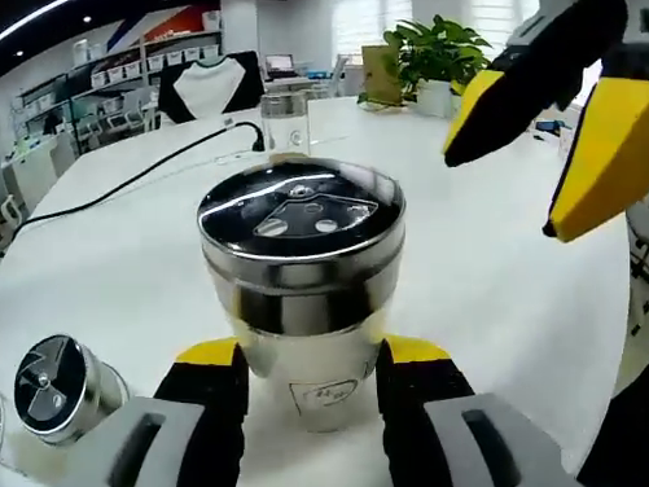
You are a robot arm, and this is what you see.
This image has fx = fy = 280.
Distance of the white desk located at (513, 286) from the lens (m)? 0.19 m
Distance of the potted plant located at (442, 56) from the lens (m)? 0.63 m
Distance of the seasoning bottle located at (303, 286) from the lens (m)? 0.06 m
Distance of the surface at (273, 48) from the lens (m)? 4.09 m
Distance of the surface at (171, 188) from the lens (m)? 0.36 m
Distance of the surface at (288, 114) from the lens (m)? 0.27 m
